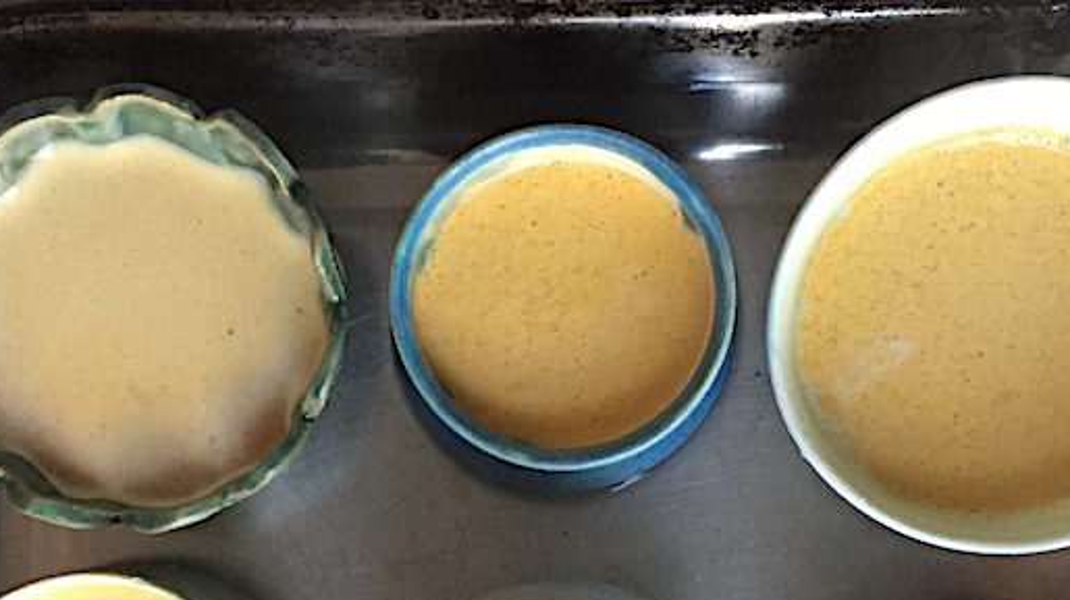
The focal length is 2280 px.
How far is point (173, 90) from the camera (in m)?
0.58
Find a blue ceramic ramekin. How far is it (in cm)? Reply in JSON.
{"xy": [578, 457], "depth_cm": 55.5}
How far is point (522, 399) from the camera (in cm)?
57.3
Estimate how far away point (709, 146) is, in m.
0.60
